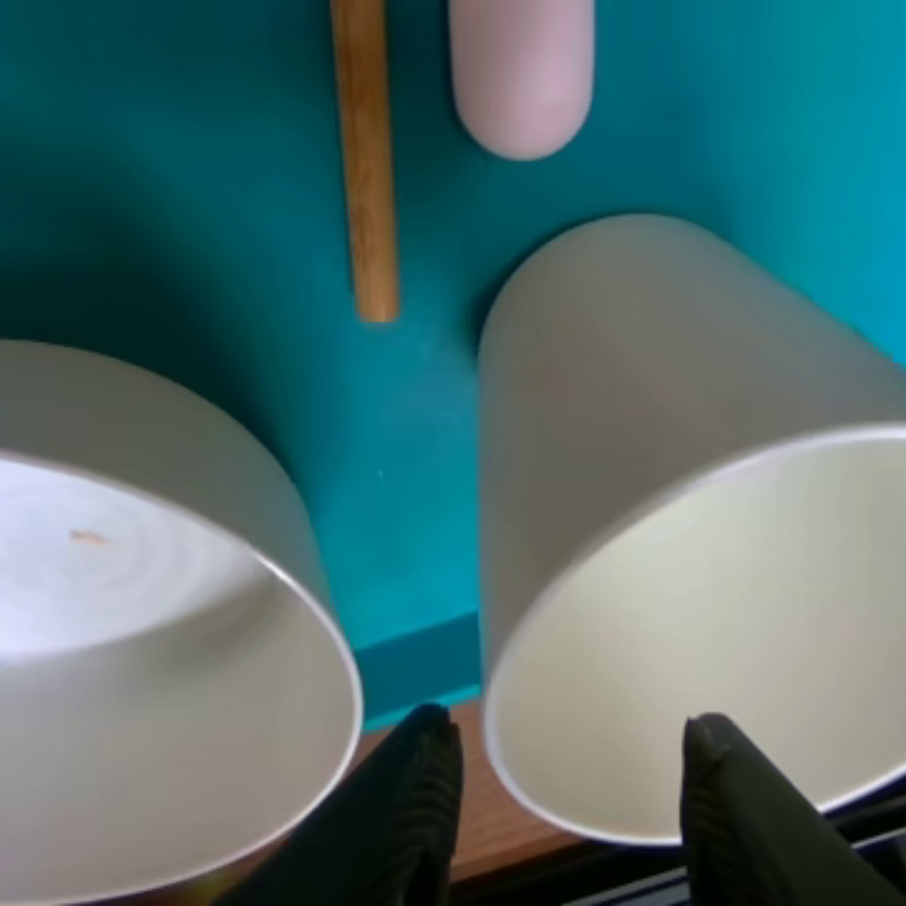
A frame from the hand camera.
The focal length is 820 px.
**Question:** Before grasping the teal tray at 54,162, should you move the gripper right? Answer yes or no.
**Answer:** No.

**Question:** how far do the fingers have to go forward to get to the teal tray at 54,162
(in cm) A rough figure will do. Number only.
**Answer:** 6

